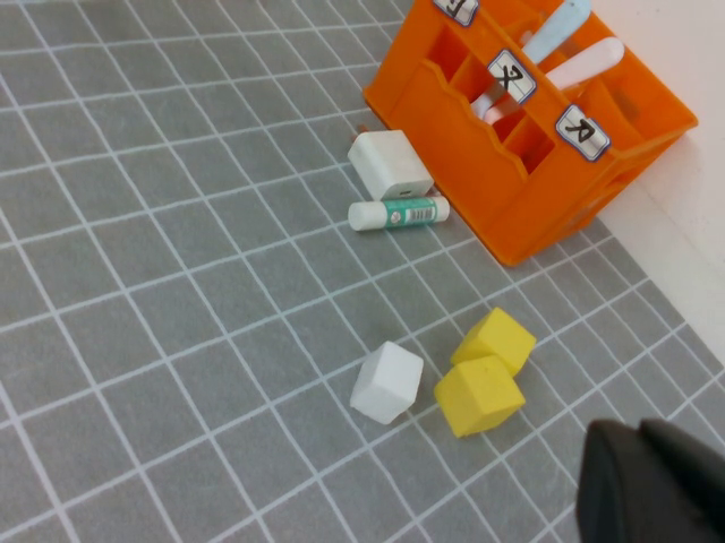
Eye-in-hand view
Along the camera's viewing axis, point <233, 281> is 41.9 centimetres out.
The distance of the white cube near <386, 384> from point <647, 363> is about 26.3 centimetres.
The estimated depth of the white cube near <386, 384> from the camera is 38.0 centimetres.
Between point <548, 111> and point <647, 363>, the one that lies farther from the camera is point <647, 363>.
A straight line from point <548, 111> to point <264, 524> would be 32.1 centimetres long.
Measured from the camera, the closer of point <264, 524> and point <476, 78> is point <264, 524>.
